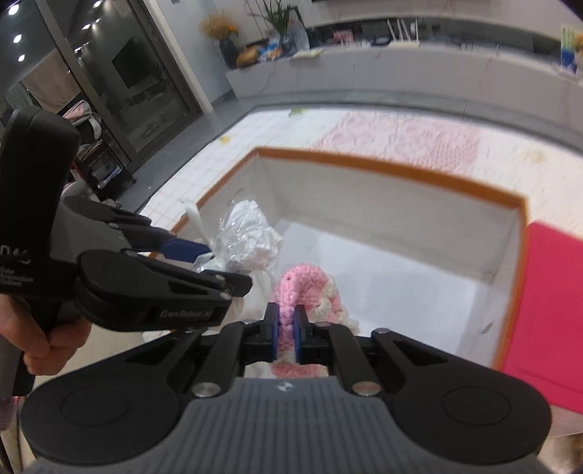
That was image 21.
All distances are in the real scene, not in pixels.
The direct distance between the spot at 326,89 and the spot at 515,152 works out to 1.85 m.
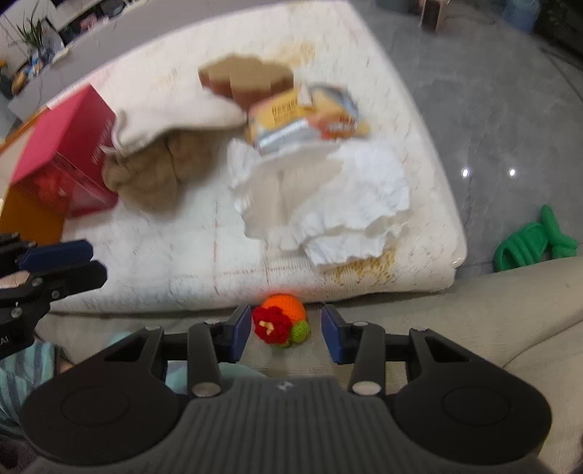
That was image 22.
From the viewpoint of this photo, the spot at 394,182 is 0.20 m away.
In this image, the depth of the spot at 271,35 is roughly 0.35 m.
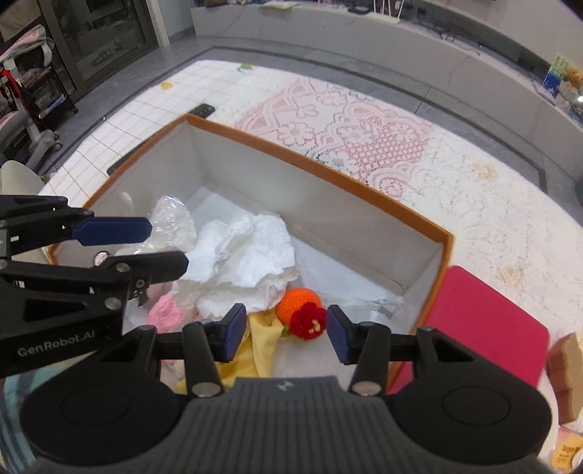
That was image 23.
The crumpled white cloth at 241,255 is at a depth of 0.26 m.
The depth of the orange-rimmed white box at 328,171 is 0.23 m.
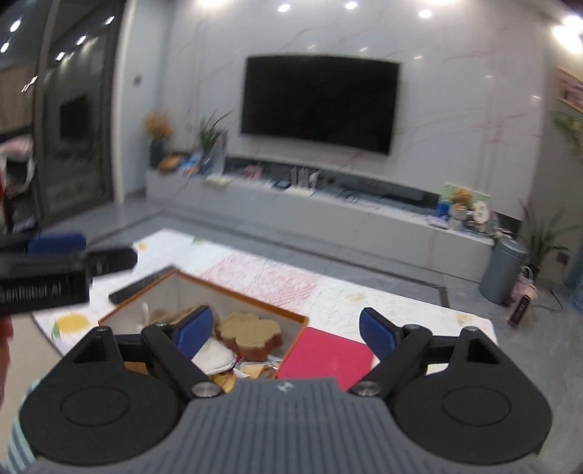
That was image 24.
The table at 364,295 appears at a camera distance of 0.75 m.
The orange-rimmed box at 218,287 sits 0.52 m from the camera.
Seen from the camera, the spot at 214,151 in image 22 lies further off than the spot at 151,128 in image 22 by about 0.06 m.
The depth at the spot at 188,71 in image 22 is 0.35 m.
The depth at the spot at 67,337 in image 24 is 0.44 m.
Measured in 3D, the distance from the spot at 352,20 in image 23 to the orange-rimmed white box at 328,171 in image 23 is 1.69 m.
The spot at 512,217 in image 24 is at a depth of 1.61 m.
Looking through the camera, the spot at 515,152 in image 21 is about 0.32 m away.
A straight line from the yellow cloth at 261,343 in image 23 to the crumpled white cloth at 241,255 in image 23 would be 0.09 m long.
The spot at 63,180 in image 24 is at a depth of 1.94 m.
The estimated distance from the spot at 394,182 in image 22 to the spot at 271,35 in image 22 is 0.35 m.
